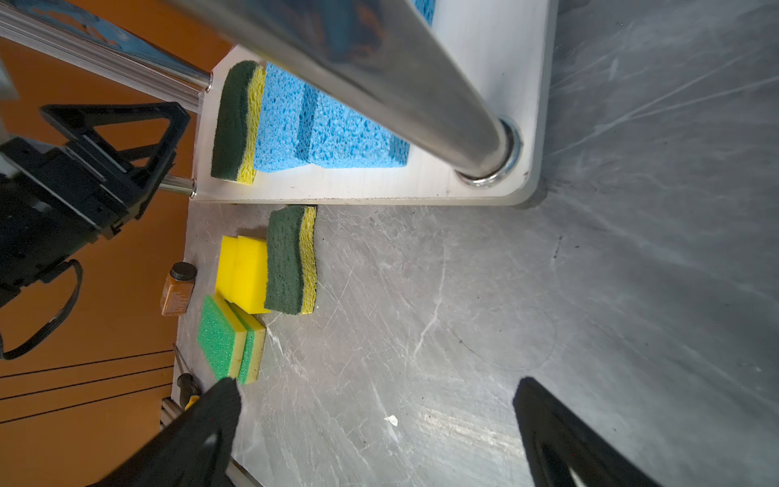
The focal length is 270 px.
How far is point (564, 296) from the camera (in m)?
0.152
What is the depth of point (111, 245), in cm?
59.1
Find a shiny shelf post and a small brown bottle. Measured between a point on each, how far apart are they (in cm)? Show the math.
Shiny shelf post: at (400, 85), depth: about 7.0 cm
Small brown bottle: at (179, 289), depth: about 56.4 cm
Difference across the image: about 44.1 cm
Depth difference = 56.4 - 7.0 = 49.4 cm
Distance = sqrt(difference across the image^2 + depth difference^2) = sqrt(44.1^2 + 49.4^2) = 66.2 cm
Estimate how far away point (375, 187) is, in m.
0.166
